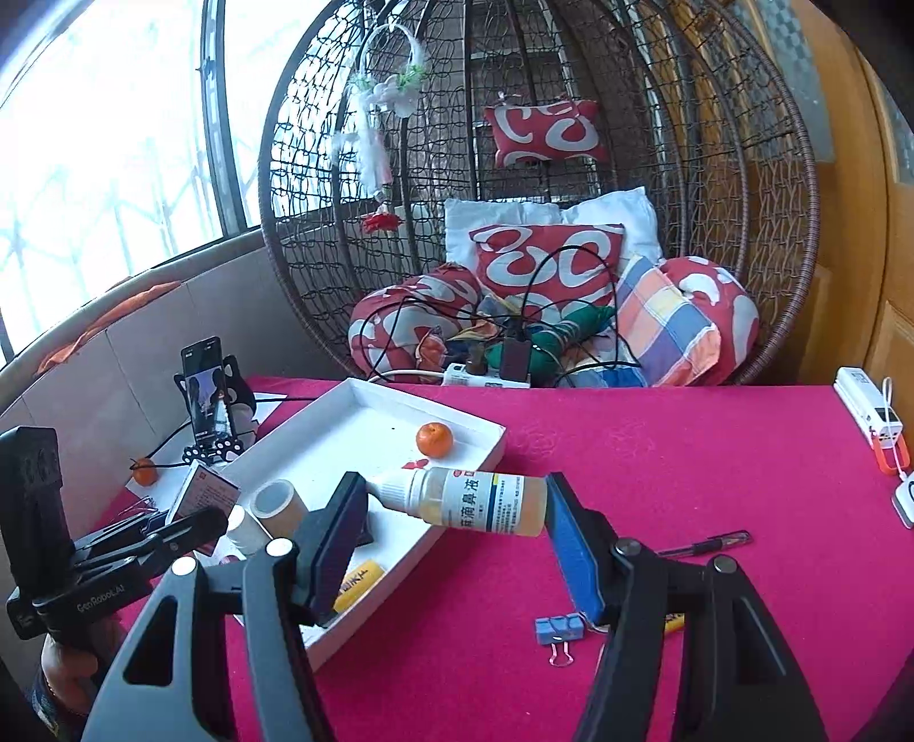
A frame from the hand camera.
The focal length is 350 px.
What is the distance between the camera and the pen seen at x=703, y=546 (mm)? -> 216
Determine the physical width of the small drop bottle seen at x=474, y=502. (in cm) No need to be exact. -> 2
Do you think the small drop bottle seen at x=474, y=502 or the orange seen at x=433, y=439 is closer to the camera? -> small drop bottle
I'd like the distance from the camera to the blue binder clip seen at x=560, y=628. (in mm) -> 193
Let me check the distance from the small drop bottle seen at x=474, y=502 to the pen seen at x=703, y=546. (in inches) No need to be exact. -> 10
